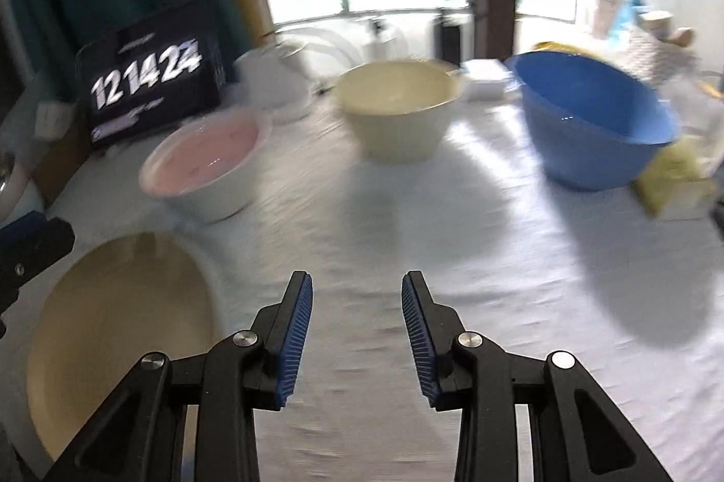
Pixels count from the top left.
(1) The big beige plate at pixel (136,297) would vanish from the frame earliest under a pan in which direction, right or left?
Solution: right
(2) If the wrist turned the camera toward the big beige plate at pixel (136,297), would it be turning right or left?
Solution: left
